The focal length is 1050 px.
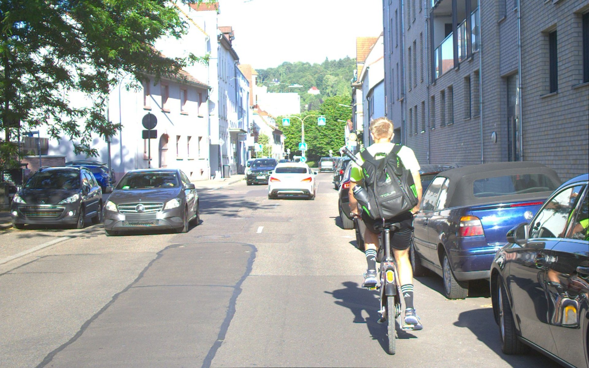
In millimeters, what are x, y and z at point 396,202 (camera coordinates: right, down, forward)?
(769, 162, 7793)

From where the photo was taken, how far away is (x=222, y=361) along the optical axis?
322 inches

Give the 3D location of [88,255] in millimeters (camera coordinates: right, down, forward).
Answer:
(-3500, 1277, 18014)

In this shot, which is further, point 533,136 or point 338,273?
point 533,136

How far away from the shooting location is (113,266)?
1599 cm

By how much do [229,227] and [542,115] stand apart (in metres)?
7.50

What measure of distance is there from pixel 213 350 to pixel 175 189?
1453 cm

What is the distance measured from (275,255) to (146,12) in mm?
6849

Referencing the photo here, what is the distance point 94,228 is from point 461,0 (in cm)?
1440

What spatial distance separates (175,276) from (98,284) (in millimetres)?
1068

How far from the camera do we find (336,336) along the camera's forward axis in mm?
9373

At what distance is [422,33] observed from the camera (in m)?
47.4

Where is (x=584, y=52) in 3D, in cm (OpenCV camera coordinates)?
(498, -216, 1790)

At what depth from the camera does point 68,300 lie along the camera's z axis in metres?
12.1

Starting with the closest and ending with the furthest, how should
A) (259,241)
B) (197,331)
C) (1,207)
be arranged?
(197,331) → (259,241) → (1,207)

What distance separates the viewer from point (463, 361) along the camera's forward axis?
26.4 feet

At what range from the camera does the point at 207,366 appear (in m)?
8.03

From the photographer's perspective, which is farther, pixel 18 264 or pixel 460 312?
pixel 18 264

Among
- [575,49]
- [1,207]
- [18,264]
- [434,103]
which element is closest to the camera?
[18,264]

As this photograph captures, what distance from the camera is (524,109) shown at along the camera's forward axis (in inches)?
1009

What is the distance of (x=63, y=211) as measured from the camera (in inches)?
994

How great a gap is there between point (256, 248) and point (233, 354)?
10.0 m

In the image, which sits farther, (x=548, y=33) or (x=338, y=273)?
(x=548, y=33)
